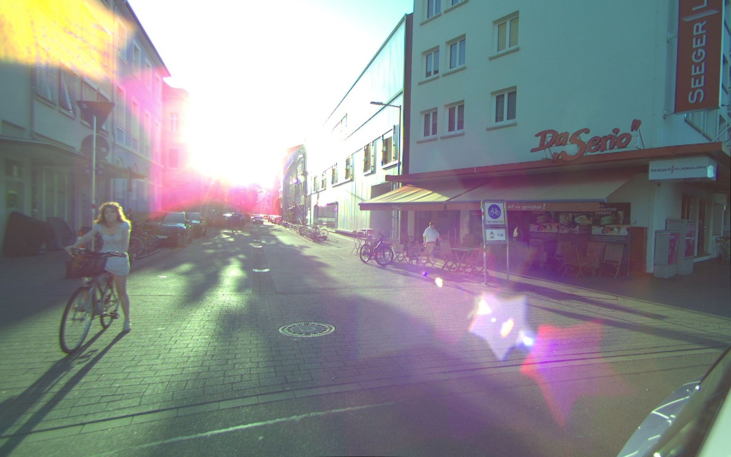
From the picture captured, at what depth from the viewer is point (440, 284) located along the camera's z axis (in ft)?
31.3

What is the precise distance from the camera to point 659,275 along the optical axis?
440 inches

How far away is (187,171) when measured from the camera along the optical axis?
128 feet

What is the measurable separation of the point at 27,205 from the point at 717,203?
29658 mm

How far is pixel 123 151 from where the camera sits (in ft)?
71.0

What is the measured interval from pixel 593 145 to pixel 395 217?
10.3 m

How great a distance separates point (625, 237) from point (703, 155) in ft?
9.59

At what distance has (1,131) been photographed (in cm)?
1108

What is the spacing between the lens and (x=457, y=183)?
52.1ft

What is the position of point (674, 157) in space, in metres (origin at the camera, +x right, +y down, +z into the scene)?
(8.25, -1.67, 9.92)

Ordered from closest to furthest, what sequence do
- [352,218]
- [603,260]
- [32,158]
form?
[603,260], [32,158], [352,218]

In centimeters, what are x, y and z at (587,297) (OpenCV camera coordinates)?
(480, 149, 801)

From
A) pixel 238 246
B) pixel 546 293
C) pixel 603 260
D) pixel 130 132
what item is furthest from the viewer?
pixel 130 132

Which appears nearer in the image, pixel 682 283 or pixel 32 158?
pixel 682 283

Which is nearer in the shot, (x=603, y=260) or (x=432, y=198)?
(x=603, y=260)

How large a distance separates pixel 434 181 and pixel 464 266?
21.8ft

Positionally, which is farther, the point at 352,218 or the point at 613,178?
the point at 352,218

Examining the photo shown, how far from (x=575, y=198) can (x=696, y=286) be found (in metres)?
3.62

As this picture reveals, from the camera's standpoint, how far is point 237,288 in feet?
28.1

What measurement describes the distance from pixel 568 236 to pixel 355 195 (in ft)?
58.7

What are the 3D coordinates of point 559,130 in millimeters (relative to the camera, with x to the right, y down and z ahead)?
(7098, -3203, 13479)

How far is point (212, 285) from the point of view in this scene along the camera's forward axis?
8.84m

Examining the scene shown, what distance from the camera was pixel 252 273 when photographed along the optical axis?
36.2 ft
